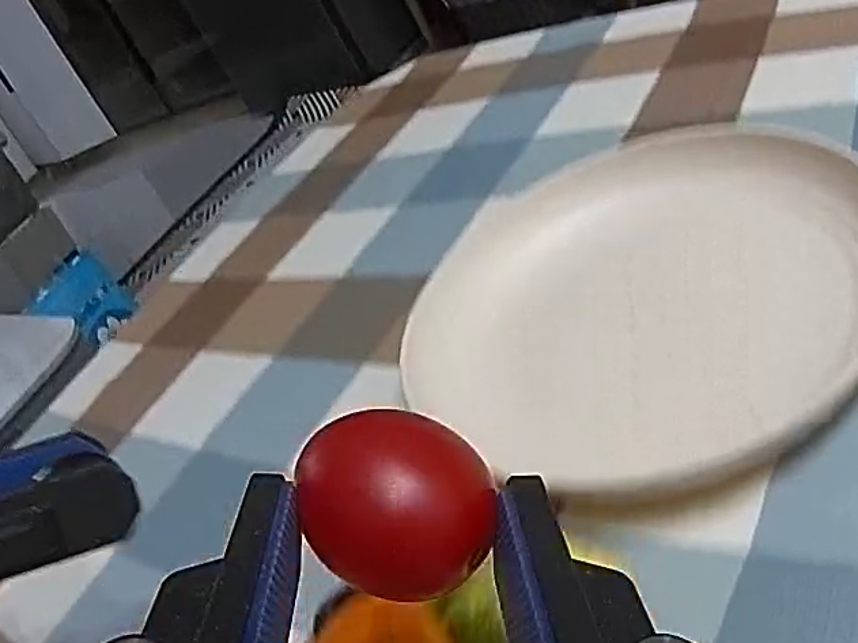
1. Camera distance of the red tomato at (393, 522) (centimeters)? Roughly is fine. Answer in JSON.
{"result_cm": 11}
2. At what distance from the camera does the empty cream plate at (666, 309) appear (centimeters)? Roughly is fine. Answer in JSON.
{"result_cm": 31}
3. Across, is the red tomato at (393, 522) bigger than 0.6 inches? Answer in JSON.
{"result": true}
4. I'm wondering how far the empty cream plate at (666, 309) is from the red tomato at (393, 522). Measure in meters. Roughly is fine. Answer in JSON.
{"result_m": 0.23}
